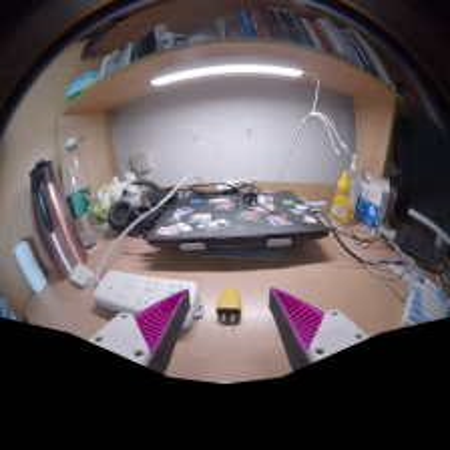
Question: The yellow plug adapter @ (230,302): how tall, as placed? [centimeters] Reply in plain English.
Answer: The yellow plug adapter @ (230,302) stands 2.8 centimetres high.

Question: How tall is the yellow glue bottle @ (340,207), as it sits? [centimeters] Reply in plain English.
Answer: As it sits, the yellow glue bottle @ (340,207) is 13.7 centimetres tall.

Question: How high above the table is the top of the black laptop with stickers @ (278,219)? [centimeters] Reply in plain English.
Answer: The top of the black laptop with stickers @ (278,219) is 6.2 centimetres above the table.

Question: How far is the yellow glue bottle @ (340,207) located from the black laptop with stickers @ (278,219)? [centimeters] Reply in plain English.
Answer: Measured in 3D, the distance from the yellow glue bottle @ (340,207) to the black laptop with stickers @ (278,219) is 22.5 centimetres.

